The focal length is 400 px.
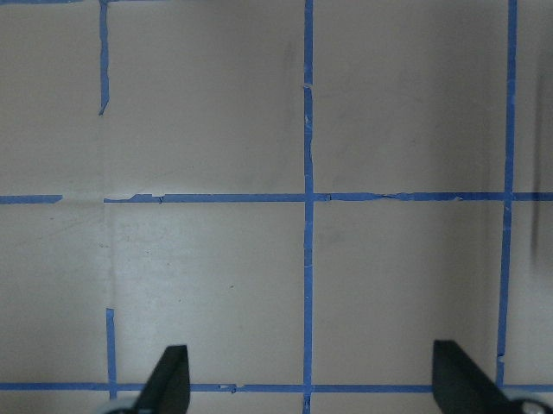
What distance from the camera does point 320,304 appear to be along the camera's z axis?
491 mm

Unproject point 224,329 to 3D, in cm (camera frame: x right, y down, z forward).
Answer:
(-6.6, 15.0, 49.7)

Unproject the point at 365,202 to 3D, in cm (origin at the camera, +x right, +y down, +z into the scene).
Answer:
(10.6, -0.8, 48.1)

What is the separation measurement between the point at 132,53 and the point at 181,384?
44.0 cm

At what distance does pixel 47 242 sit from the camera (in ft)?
1.61

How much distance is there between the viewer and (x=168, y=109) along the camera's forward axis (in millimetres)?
478

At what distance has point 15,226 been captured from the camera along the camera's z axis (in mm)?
491

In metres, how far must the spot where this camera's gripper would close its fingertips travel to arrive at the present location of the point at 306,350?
0.36

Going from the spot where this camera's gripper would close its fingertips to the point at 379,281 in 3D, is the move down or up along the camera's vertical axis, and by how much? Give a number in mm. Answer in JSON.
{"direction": "down", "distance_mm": 31}

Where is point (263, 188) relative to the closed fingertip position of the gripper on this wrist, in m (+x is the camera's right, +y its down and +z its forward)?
(-0.028, -0.082, 0.323)

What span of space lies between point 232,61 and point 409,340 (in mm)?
399

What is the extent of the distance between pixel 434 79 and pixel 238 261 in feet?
1.04

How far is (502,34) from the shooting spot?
0.46 metres

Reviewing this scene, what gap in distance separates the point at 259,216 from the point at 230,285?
9.2 cm

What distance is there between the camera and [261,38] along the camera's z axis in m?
0.47

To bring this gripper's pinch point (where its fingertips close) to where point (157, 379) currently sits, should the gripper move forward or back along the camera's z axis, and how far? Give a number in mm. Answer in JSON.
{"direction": "back", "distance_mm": 40}

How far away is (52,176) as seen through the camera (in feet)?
1.59

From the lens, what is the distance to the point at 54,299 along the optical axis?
1.631 ft

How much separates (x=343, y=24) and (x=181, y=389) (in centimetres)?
44.6

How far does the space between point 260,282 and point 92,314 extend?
213 millimetres

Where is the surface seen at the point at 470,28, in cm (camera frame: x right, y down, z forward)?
(22.4, -21.0, 46.4)

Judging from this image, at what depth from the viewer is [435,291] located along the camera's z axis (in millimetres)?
486
